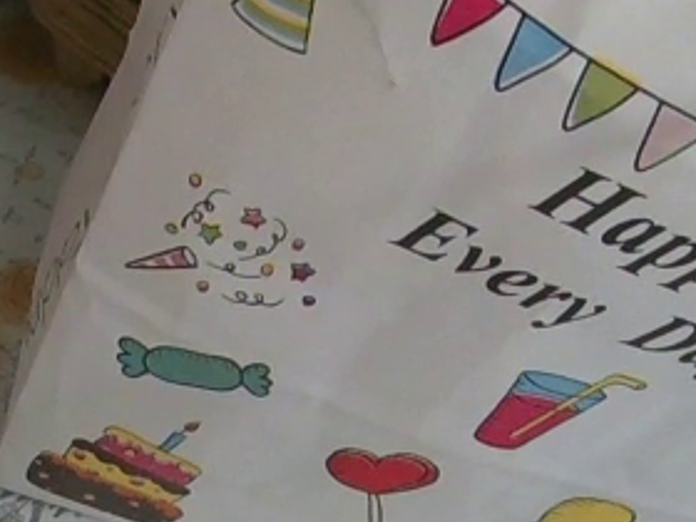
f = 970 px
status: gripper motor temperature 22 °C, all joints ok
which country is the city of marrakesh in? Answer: marrakesh is in morocco.
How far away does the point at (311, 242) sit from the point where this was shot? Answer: 21.0 cm.
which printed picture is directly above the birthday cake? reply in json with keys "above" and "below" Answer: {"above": "green wrapped candy", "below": "birthday cake"}
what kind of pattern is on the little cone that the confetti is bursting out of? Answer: pink and white stripes
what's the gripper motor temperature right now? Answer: 22 °C
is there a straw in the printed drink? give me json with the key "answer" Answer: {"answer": "yes"}
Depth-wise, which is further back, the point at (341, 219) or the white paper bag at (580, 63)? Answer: The point at (341, 219).
